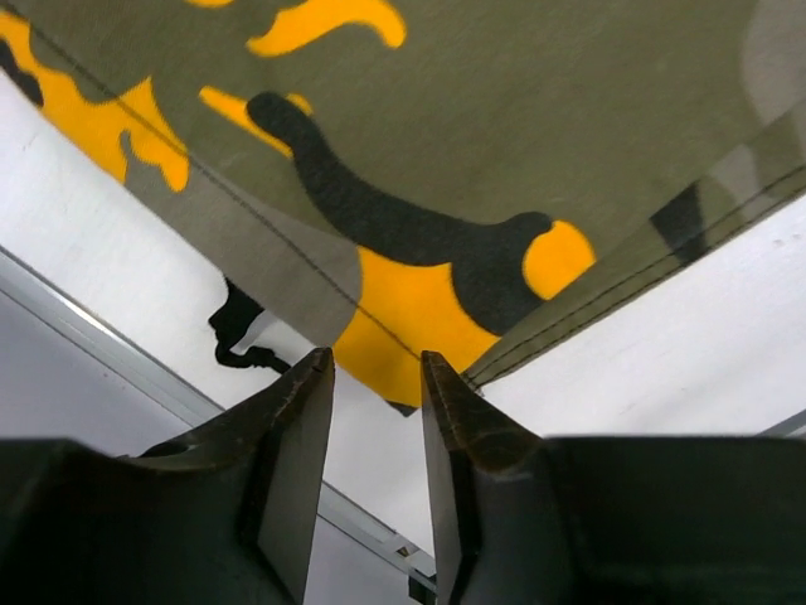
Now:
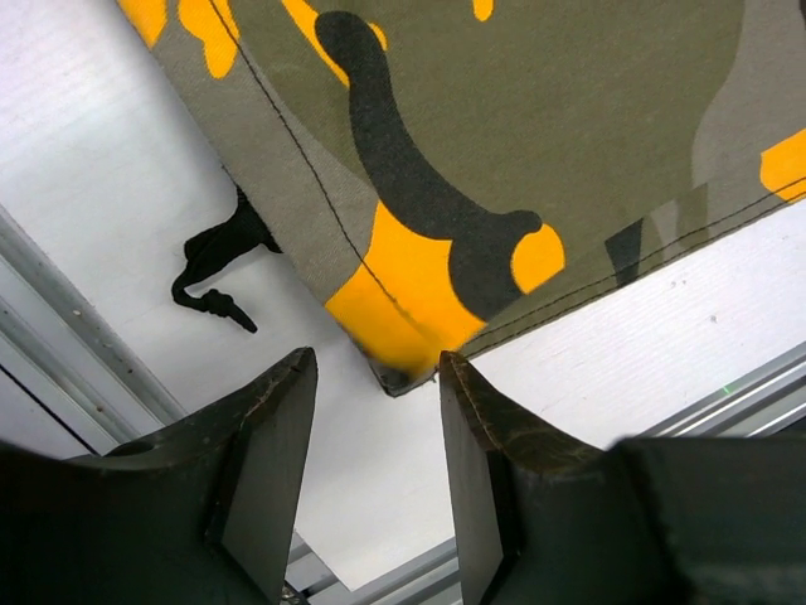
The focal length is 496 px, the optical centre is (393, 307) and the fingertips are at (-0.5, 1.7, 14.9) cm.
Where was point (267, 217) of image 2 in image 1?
[253, 293]
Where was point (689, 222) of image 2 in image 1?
[776, 165]
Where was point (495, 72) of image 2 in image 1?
[435, 88]
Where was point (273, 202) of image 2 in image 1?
[255, 278]
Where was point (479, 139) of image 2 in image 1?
[444, 157]
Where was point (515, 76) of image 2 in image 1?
[461, 82]
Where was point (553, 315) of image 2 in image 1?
[601, 312]
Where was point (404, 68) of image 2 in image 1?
[335, 123]
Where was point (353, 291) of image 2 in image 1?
[353, 337]
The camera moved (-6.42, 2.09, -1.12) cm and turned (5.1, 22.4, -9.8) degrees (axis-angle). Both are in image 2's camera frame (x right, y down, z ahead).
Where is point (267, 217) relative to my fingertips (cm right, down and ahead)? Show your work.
Same point in image 1: (253, 293)
Lens distortion: small
Without the rotation = (253, 293) rotated by (-5.1, -22.4, 9.8) degrees = (6, 291)
Parallax in x = 6 - 267 = -261 px
Pixels from centre = 6 - 393 = -387 px
Depth = (focal length * move right - pixels from centre * move ahead) / parallax = (496 * (-6.42) - (-387) * (-1.12)) / (-261) = (-3184.32 - 433.44) / (-261) = -3617.76 / (-261) = 13.9 cm
Right of the camera = (x - centre x) * depth / focal length = (267 - 393) * 13.9 / 496 = -3.5 cm
Down from the camera = (y - centre y) * depth / focal length = (217 - 307) * 13.9 / 496 = -2.5 cm
From the fingertips = (right, down, depth) - fingertips = (-3.5, -2.5, 13.9) - (-0.5, 1.7, 14.9) = (-3.0, -4.2, -1.0) cm
Is that point where the fingertips would close? no
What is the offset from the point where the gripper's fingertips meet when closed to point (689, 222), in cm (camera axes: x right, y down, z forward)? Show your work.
Same point in image 1: (776, 165)
Lens distortion: small
Without the rotation = (776, 165) rotated by (-5.1, -22.4, 9.8) degrees = (537, 272)
Parallax in x = 537 - 689 = -152 px
Pixels from centre = 537 - 393 = 144 px
Depth = (focal length * move right - pixels from centre * move ahead) / parallax = (496 * (-6.42) - 144 * (-1.12)) / (-152) = (-3184.32 - (-161.28)) / (-152) = -3023.04 / (-152) = 19.9 cm
Right of the camera = (x - centre x) * depth / focal length = (689 - 393) * 19.9 / 496 = 11.9 cm
Down from the camera = (y - centre y) * depth / focal length = (222 - 307) * 19.9 / 496 = -3.4 cm
From the fingertips = (right, down, depth) - fingertips = (11.9, -3.4, 19.9) - (-0.5, 1.7, 14.9) = (12.4, -5.1, 5.0) cm
Is that point where the fingertips would close? no
